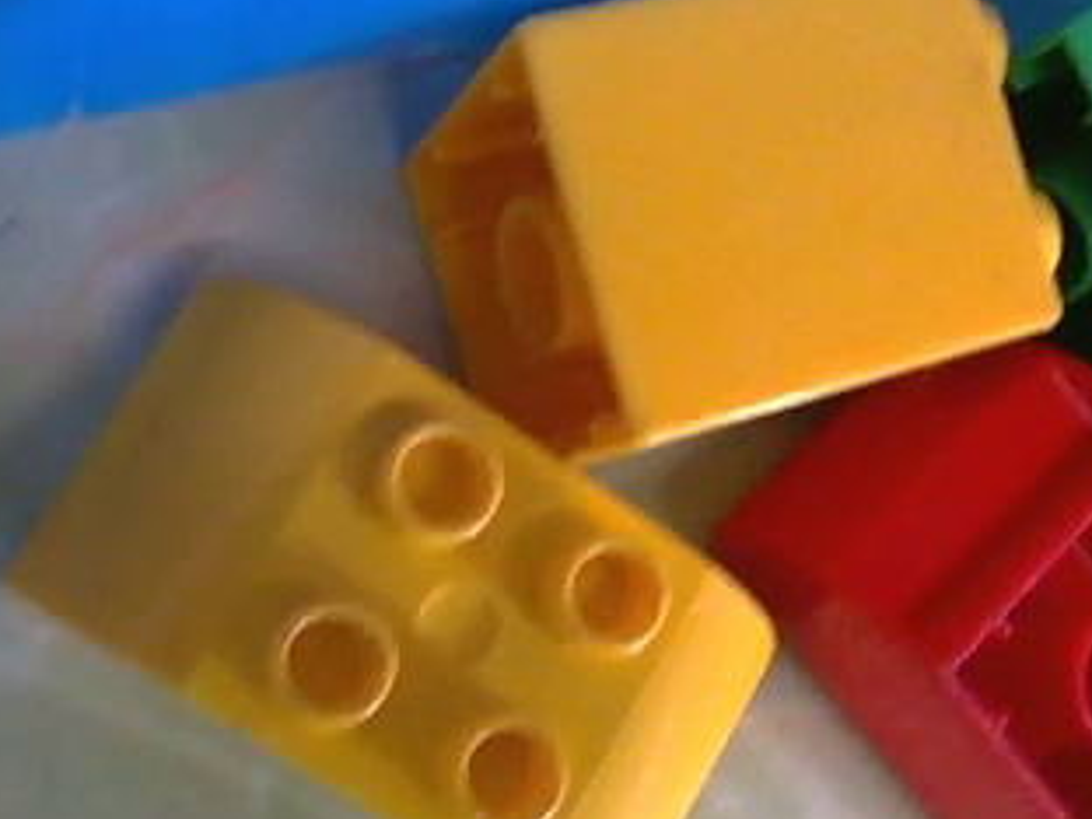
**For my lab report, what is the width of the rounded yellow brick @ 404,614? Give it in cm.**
Something like 3.1 cm.

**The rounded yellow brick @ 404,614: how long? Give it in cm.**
I'd guess 6.0 cm.

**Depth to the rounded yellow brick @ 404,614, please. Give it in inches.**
Around 4.2 in.

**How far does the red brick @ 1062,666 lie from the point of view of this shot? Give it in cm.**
Approximately 11.9 cm.

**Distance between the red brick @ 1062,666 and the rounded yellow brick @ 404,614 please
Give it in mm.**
They're about 60 mm apart.

